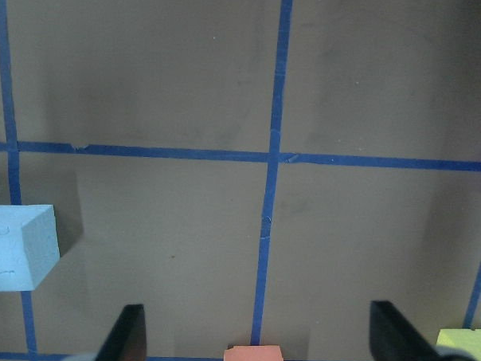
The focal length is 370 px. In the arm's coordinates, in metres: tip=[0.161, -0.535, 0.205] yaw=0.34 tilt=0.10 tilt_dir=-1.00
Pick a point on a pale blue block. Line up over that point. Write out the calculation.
Pale blue block: at (14, 243)
Going straight down, the gripper lands at: (235, 192)
Error right in the image ~ -0.185 m
Error up in the image ~ -0.023 m
Image right, in the arm's axes = (cos(yaw), sin(yaw)) = (cos(0.34), sin(0.34)) = (0.943, 0.333)
Image up, in the arm's axes = (-sin(yaw), cos(yaw)) = (-0.333, 0.943)
Move = error right * image right + error up * image up = -0.185 * (0.943, 0.333) + (-0.023) * (-0.333, 0.943) = (-0.167, -0.083) m
Goal = tip + move = (0.161, -0.535) + (-0.167, -0.083) = (-0.006, -0.618) m
Distance to move = sqrt((-0.167)**2 + (-0.083)**2) = 0.186 m
Already lined up (within 0.02 m)? 0.186 >= 0.02, so no
